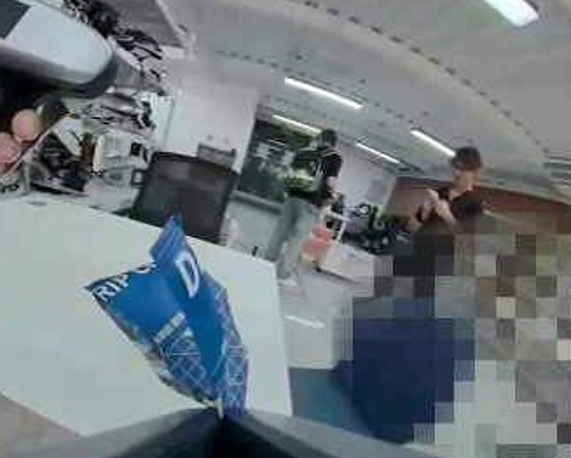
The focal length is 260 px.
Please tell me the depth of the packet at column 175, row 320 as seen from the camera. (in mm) 100
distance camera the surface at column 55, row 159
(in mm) 1233
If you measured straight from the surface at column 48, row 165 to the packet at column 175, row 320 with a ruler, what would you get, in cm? 176.6
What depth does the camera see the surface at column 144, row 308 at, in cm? 9.7
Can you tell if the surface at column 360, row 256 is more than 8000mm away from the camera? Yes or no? No
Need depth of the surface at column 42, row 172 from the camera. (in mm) 1021
